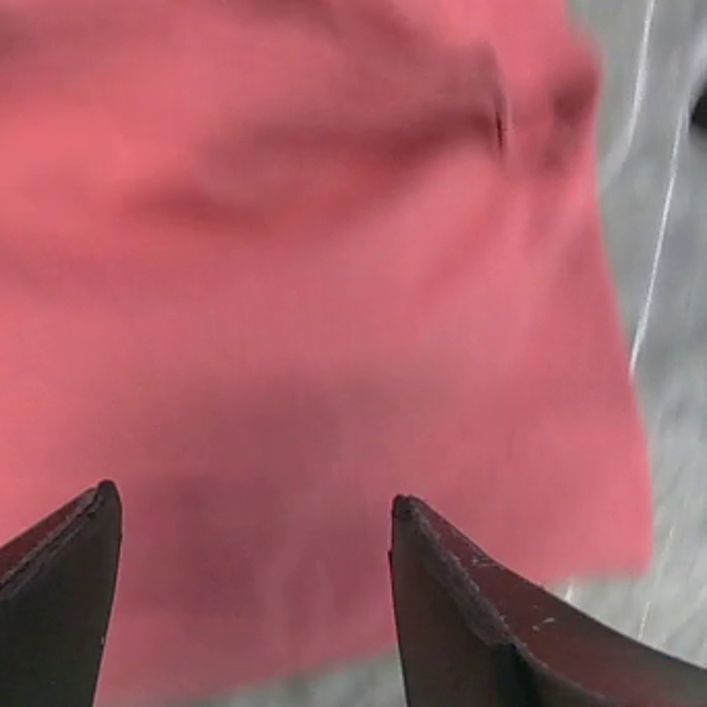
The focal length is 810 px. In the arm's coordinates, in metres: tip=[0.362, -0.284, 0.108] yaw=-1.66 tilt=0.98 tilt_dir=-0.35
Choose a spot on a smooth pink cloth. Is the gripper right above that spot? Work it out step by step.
Smooth pink cloth: at (198, 208)
Spot straight below the gripper: (162, 492)
Offset right in the picture ≈ 0.007 m
Offset up in the picture ≈ 0.079 m
Picture right, in the arm's axes = (cos(yaw), sin(yaw)) = (cos(-1.66), sin(-1.66)) = (-0.089, -0.996)
Picture up, in the arm's axes = (-sin(yaw), cos(yaw)) = (0.996, -0.089)
Move = offset right × picture right + offset up × picture up = 0.007 × (-0.089, -0.996) + 0.079 × (0.996, -0.089) = (0.078, -0.014) m
Target = tip + move = (0.362, -0.284) + (0.078, -0.014) = (0.440, -0.298) m
Distance to move = √(0.078² + (-0.014)²) = 0.079 m
Lined up (within 0.02 m)? 0.079 ≥ 0.02, so no
